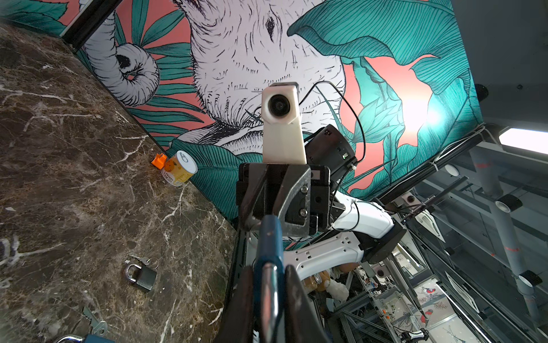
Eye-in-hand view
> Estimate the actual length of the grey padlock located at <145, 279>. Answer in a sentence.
From one end to the other, the grey padlock located at <145, 279> is roughly 5.1cm.
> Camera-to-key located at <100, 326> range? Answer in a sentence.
The distance from the camera to the key located at <100, 326> is 25.2cm.
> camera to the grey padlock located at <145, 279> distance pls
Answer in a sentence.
From where the picture was taken, the grey padlock located at <145, 279> is about 32.5cm away.
